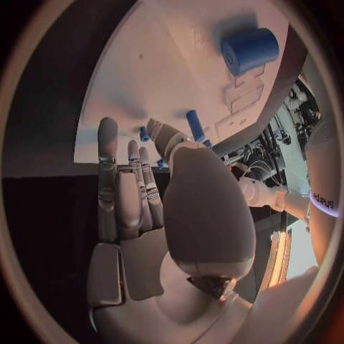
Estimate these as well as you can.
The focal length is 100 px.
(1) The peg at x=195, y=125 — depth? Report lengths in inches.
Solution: 5
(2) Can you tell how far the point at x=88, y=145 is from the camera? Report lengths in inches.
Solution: 5
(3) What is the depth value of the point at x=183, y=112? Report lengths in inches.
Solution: 6
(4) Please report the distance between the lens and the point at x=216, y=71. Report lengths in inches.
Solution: 3
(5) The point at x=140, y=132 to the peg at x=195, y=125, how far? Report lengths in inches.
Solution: 3
